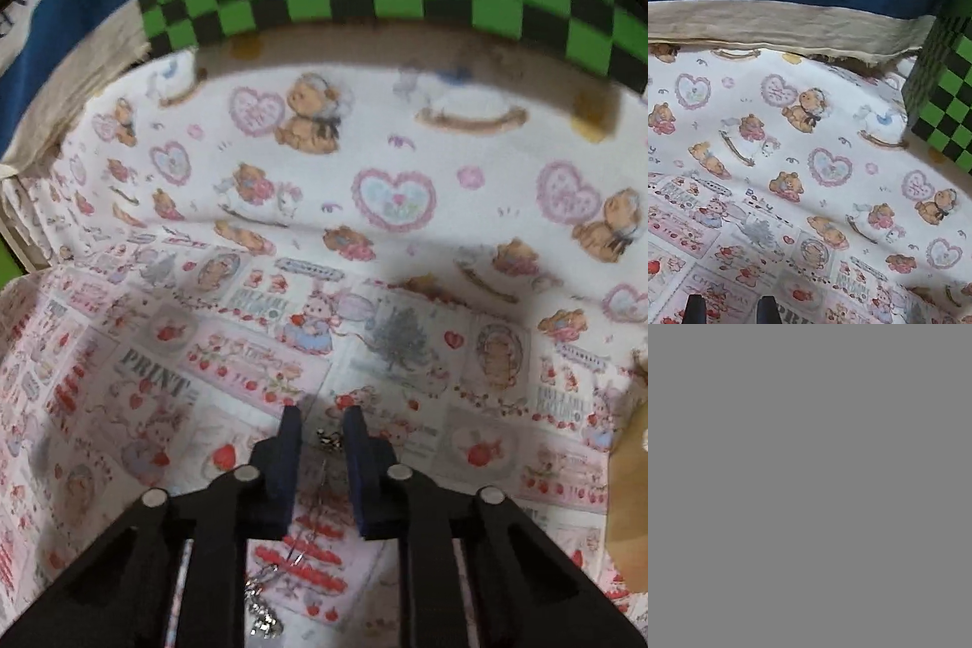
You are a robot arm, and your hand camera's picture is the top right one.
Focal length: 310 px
Would you say the spot at pixel x=857, y=189 is behind the spot at pixel x=679, y=0, depth-wise, from the camera's view? True or false?
True.
Would you say the spot at pixel x=777, y=30 sits under 18 in away from the camera? True or false?
True.
How far are the spot at pixel x=949, y=228 and the spot at pixel x=857, y=189 from each other? Answer in inches.
3.6
Straight-line distance, the spot at pixel x=920, y=200 to the spot at pixel x=777, y=30? Answer in inches.
6.8
The spot at pixel x=920, y=200 — depth? Answer in inches.
9.6
What's the z-distance of the spot at pixel x=949, y=228 from the camera? Answer in inches.
9.7
